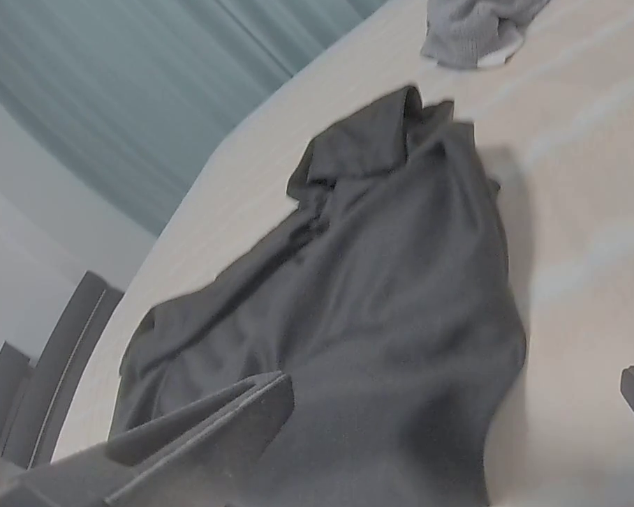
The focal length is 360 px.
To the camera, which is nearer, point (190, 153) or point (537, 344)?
point (537, 344)

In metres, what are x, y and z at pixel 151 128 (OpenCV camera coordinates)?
(-0.929, -0.632, 1.929)

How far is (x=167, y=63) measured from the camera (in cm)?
162.0

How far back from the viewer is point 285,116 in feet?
2.493

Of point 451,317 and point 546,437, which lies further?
point 451,317

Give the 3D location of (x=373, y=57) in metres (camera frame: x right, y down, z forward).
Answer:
(0.077, -0.320, 0.540)

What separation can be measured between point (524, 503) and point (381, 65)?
1.691ft

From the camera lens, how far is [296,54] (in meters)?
1.467

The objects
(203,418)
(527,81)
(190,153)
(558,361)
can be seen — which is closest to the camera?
(203,418)

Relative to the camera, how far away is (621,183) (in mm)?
109

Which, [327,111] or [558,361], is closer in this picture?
[558,361]

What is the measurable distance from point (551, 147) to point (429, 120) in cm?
10.0

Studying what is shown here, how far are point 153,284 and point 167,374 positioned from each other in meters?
0.408

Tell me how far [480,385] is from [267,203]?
36.3cm

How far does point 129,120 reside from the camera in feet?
6.315

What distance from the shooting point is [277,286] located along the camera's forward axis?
0.964 feet

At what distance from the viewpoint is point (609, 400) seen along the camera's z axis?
0.268ft

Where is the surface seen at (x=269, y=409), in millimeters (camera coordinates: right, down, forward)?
(-14, 40, 96)

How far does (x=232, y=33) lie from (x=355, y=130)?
5.040ft

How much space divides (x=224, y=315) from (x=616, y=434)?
1.017ft

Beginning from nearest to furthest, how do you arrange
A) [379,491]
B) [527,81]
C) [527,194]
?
[379,491] < [527,194] < [527,81]

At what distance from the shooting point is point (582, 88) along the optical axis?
5.96 inches

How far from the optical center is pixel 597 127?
131 millimetres
